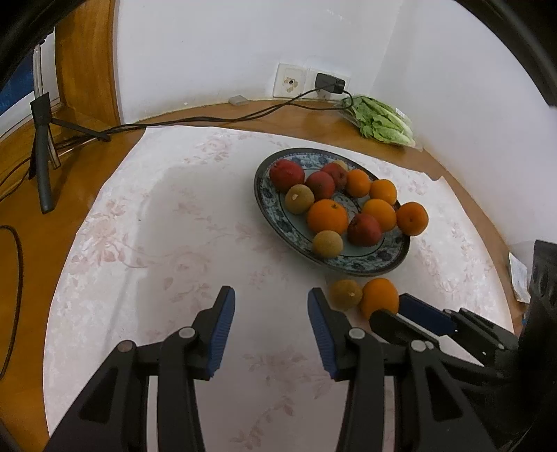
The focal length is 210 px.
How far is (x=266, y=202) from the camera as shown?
7.39 inches

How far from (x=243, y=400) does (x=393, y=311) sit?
0.122 m

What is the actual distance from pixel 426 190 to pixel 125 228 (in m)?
0.440

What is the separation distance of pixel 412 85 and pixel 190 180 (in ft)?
2.336

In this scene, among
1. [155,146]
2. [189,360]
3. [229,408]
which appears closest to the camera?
[189,360]

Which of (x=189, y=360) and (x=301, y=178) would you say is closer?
(x=189, y=360)

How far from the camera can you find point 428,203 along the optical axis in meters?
0.282

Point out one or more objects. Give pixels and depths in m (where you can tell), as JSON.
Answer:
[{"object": "cable", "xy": [208, 120]}, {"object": "small tripod", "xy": [43, 153]}, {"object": "white flowered cloth", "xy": [156, 243], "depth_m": 0.155}, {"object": "brown fruit", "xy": [344, 294], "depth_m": 0.142}, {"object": "blue-patterned plate", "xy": [352, 265], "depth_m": 0.169}]

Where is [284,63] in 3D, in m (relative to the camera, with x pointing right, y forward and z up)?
(0.031, 0.356, 0.388)

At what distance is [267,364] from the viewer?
4.72 inches

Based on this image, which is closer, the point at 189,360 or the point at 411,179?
the point at 189,360

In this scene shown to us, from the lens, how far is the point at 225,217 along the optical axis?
0.184 m

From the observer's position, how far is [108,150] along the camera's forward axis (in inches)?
9.03

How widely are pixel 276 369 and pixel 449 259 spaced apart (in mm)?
265

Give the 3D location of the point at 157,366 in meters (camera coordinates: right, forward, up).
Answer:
(-0.043, 0.063, -0.049)

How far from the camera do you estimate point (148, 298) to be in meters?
0.128

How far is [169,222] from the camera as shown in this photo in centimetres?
16.9

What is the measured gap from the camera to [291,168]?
0.190 meters
